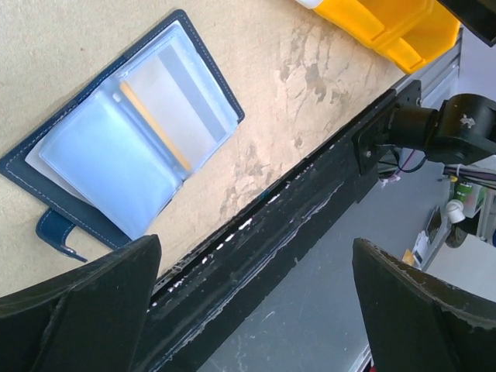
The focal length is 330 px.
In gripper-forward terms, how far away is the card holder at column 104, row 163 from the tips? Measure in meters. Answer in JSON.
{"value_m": 0.077}
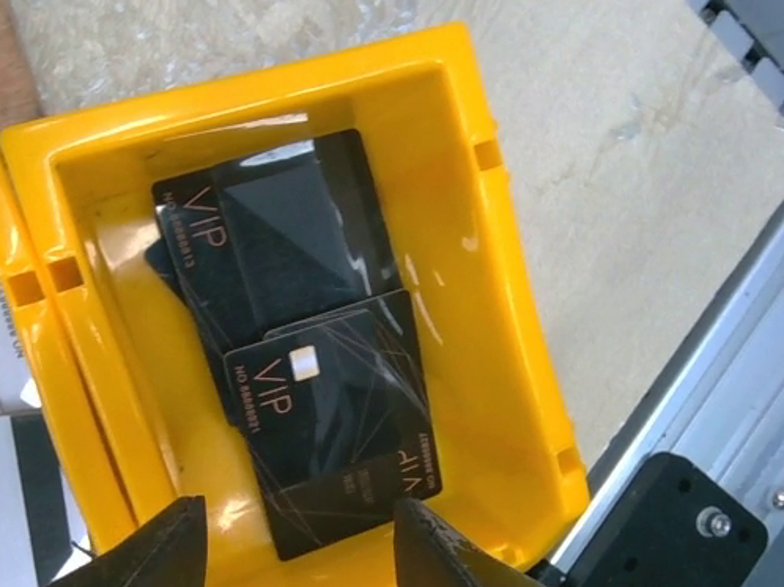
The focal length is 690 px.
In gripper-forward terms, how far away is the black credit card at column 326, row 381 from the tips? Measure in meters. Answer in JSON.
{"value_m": 0.077}
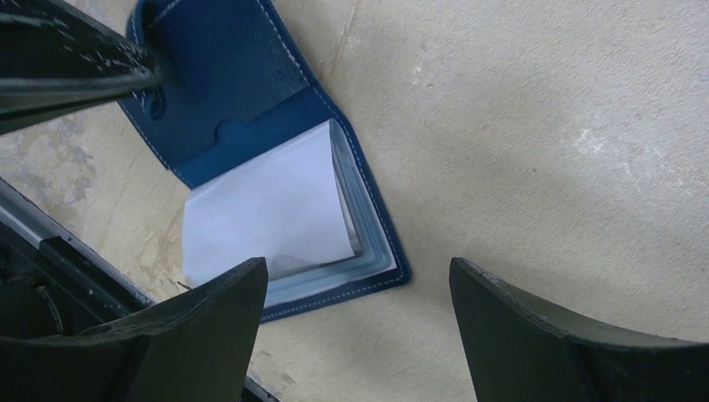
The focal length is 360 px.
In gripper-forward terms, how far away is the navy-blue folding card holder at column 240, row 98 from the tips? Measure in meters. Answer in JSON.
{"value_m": 0.063}
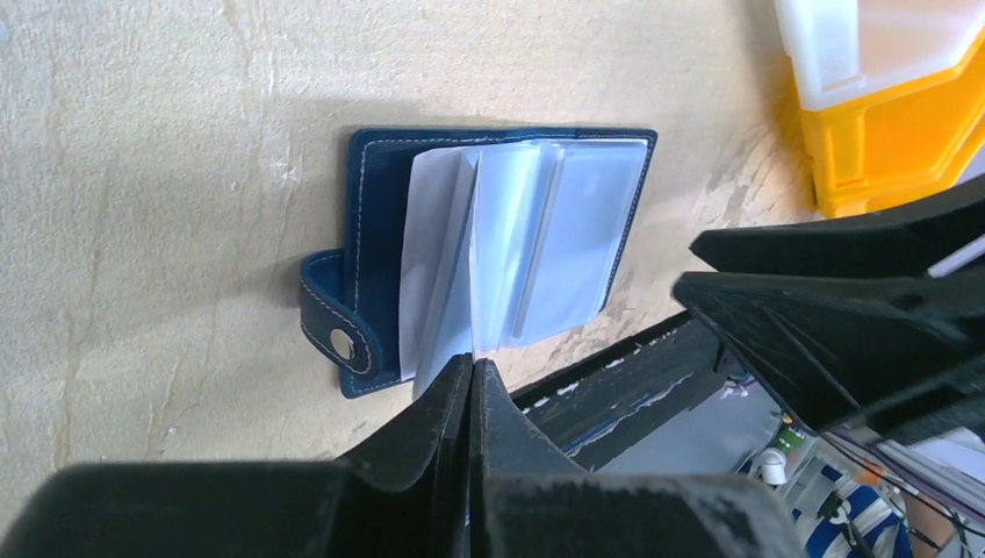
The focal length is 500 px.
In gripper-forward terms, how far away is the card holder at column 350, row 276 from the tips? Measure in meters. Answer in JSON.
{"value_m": 0.031}
